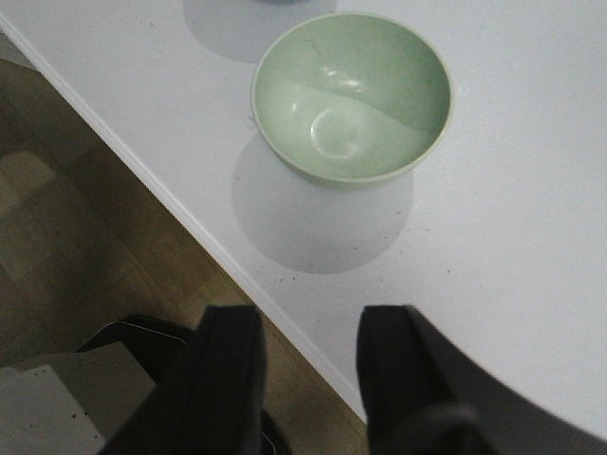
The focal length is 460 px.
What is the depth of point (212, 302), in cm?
112.6
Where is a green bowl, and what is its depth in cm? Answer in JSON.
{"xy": [351, 95], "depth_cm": 36.0}
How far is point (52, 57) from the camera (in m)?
0.403
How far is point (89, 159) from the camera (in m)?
1.288
